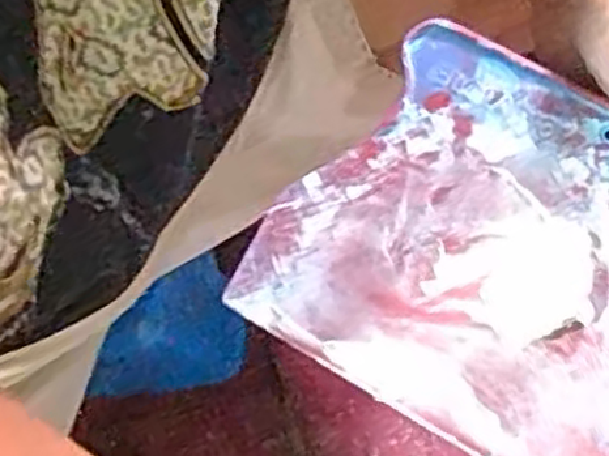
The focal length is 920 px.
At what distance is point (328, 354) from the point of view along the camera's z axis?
367 millimetres

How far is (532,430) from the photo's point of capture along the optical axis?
0.34m

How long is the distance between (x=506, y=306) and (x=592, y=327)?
0.03 metres

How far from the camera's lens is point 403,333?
0.36 m

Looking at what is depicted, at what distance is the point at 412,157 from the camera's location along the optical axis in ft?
1.19

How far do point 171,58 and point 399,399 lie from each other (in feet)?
0.50

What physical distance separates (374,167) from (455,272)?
0.174 feet

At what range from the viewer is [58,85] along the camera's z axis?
0.33 meters

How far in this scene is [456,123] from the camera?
356mm

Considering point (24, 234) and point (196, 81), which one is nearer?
point (24, 234)

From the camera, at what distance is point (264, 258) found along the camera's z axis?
0.38m

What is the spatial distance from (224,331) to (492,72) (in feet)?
1.19

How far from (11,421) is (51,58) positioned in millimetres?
132

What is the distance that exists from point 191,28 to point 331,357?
0.14 m

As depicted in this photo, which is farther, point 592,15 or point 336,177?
point 336,177

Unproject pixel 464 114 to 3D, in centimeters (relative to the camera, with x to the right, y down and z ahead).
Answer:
(6.3, -4.5, 35.5)

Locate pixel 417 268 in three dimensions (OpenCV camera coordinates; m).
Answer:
(0.045, 0.016, 0.359)

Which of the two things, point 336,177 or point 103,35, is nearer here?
point 103,35

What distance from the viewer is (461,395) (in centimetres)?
35.0

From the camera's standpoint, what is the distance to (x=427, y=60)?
361 mm

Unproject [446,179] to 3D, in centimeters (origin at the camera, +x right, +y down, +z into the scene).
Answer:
(5.6, -1.9, 35.6)
